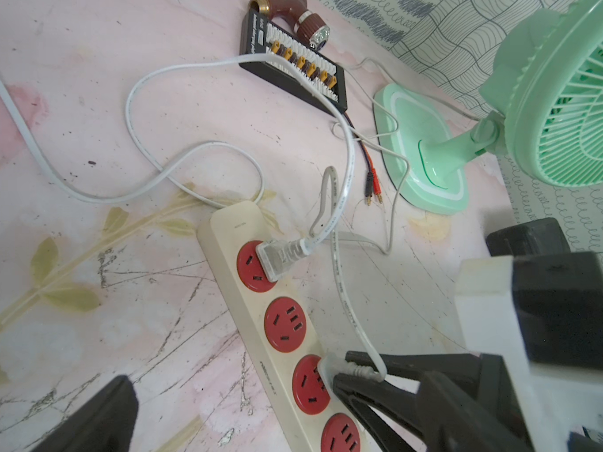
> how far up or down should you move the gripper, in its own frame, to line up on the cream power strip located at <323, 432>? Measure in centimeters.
Move the gripper 13 centimeters down.
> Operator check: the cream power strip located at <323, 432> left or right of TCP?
I'd say right.
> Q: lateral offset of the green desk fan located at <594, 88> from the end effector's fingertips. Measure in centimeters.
28 centimeters to the right.
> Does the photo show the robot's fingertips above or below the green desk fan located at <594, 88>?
The robot's fingertips appear below the green desk fan located at <594, 88> in the photo.
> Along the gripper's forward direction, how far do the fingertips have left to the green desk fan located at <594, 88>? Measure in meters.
0.22 meters or so.
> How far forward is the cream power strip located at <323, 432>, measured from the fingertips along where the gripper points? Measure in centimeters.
6 centimeters in the pointing direction.
